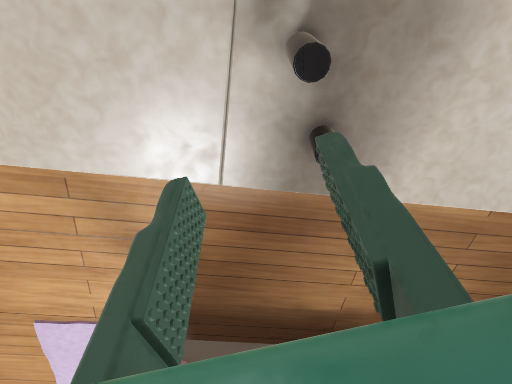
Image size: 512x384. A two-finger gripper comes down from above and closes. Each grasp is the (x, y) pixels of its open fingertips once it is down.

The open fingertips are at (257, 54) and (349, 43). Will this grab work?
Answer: Yes

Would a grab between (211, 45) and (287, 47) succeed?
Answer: No

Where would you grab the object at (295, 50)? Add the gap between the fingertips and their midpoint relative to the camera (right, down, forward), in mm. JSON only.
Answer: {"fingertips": [[277, 77], [331, 25]], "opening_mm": 43, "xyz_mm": [29, -86, 199]}

